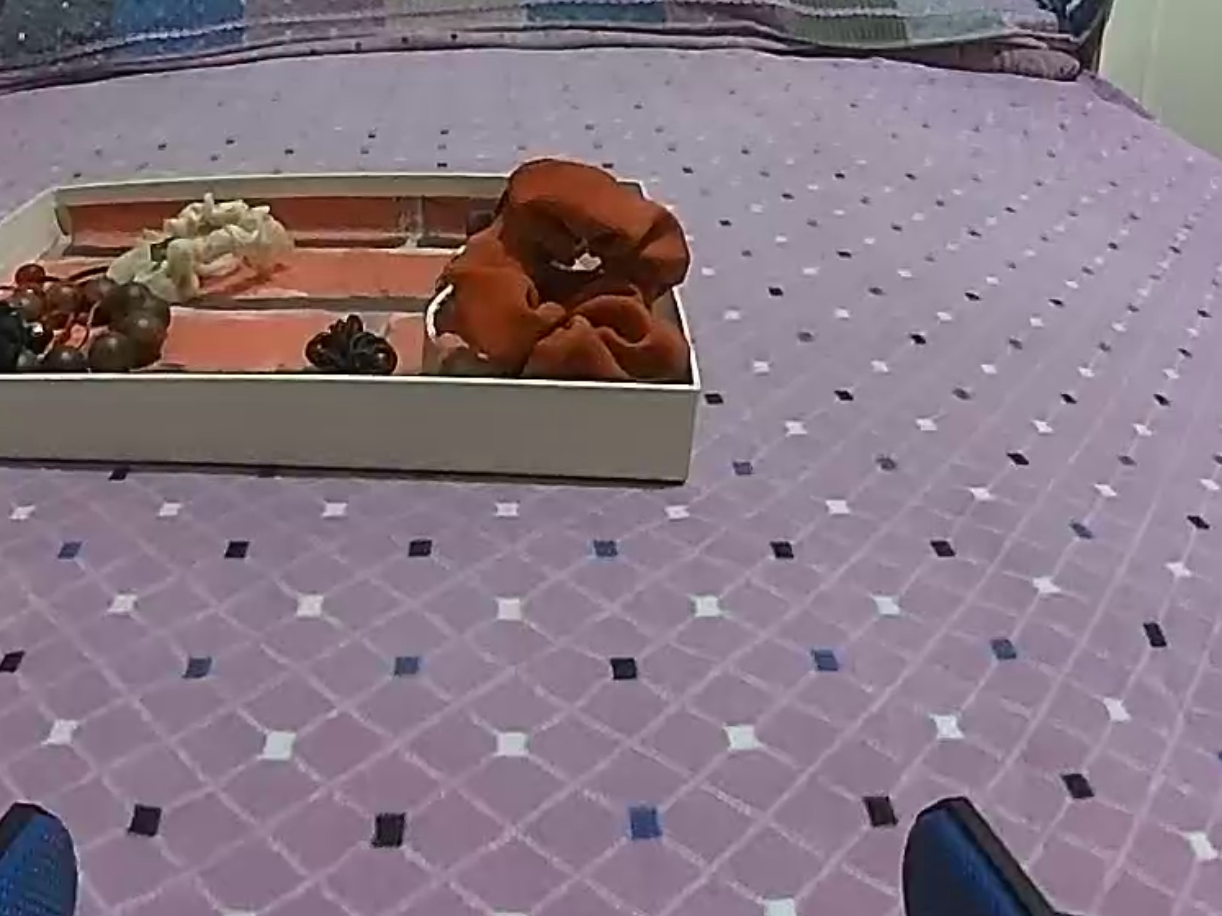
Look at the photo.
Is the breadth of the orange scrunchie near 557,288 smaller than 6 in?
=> yes
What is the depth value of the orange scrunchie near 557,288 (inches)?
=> 12.8 in
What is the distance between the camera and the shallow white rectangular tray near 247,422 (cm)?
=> 31.6 cm
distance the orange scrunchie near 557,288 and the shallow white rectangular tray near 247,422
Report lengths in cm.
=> 10.9 cm
